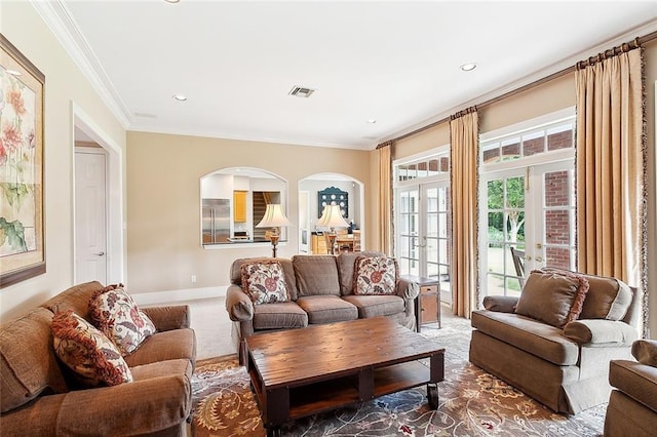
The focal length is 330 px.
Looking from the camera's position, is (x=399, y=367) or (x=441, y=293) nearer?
(x=399, y=367)

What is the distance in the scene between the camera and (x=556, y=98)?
132 inches

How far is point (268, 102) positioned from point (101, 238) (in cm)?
299

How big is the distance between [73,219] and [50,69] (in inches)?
45.9

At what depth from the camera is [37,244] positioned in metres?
2.13

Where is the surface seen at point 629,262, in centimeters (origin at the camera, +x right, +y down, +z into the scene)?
(245, 36, 268)

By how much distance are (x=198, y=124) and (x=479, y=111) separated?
162 inches

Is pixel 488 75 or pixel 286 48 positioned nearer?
pixel 286 48

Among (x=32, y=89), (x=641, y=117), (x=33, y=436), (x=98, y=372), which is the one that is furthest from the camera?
(x=641, y=117)

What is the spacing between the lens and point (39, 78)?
2.18m

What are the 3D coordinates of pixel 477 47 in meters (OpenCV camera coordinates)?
(1.33, -1.52, 2.93)

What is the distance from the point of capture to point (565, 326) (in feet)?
7.77

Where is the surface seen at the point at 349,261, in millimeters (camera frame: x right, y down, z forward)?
(262, 530, 4105)

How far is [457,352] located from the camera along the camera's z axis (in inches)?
129

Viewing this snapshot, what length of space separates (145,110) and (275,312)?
11.2 feet

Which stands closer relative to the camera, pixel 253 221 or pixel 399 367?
pixel 399 367

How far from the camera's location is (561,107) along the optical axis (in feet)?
10.9

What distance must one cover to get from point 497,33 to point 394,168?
3.40m

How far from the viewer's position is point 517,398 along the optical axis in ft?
7.95

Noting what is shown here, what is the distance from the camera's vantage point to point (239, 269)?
146 inches

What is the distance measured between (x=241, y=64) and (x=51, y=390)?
286 cm

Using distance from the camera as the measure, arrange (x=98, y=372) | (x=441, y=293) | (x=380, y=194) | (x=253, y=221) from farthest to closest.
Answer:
1. (x=253, y=221)
2. (x=380, y=194)
3. (x=441, y=293)
4. (x=98, y=372)

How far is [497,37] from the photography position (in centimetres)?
277
